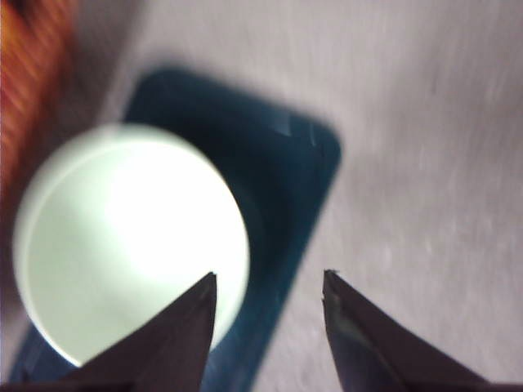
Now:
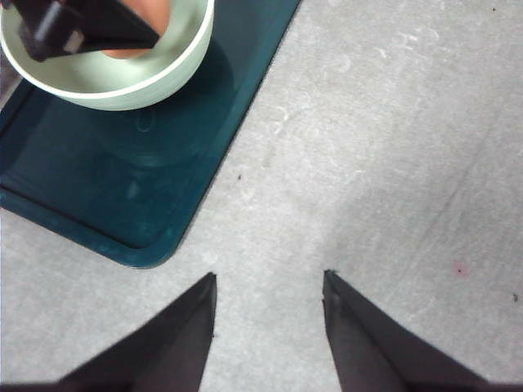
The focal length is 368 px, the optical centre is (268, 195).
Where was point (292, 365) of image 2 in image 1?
out of view
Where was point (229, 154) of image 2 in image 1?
[264, 363]
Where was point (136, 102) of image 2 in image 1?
hidden
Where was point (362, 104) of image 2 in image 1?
[405, 307]
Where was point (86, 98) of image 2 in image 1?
hidden
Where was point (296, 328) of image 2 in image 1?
out of view
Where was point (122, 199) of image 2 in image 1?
out of view
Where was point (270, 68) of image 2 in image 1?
[304, 261]
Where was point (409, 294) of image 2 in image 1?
out of view
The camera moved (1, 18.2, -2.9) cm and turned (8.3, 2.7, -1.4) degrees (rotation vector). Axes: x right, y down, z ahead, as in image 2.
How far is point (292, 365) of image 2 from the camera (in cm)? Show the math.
In image 1: out of view, so can't triangulate
Depth ≈ 23.1 cm
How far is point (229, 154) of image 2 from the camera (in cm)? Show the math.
In image 1: (264, 363)
Lens distortion: small
Without the rotation = (264, 363) rotated by (-8.3, -2.7, 1.4) degrees = (240, 433)
Parallax in y = 433 − 154 = 279 px
Pixels from centre = 433 − 195 = 238 px
Depth = (focal length × move down − pixels from centre × move ahead) ÷ parallax = (368 × 18.2 − 238 × (-2.9)) ÷ 279 = (6697.6 − (-690.2)) ÷ 279 = 7387.8 ÷ 279 = 26.5 cm
